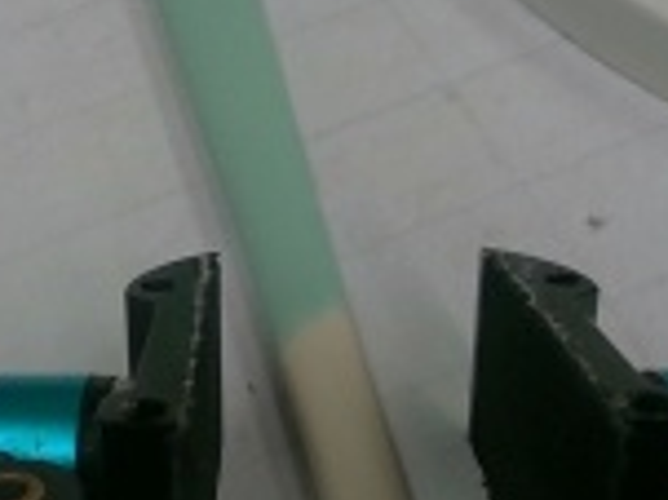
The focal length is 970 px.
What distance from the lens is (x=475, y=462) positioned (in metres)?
0.107

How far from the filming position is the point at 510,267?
0.090 meters

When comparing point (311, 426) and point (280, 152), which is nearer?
point (311, 426)

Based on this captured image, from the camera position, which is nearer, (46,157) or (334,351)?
(334,351)

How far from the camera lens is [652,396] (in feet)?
0.235

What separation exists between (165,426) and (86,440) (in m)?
0.011

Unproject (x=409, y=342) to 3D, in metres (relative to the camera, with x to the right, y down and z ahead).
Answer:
(0.009, 0.011, 0.115)

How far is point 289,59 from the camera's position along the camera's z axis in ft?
0.462

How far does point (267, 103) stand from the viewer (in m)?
0.131

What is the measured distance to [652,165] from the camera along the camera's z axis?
0.130 m

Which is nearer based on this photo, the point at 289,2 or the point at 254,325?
the point at 254,325

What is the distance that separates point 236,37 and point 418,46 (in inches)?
1.03

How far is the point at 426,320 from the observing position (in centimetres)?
11.7

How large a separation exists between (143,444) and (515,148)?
0.080 metres

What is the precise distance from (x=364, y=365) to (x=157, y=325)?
0.037m

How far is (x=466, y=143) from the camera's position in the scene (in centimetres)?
13.2

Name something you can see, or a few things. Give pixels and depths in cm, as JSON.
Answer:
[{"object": "spatula", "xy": [245, 121], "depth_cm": 12.9}]

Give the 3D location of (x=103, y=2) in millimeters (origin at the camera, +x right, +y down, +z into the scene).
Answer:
(-36, -38, 148)
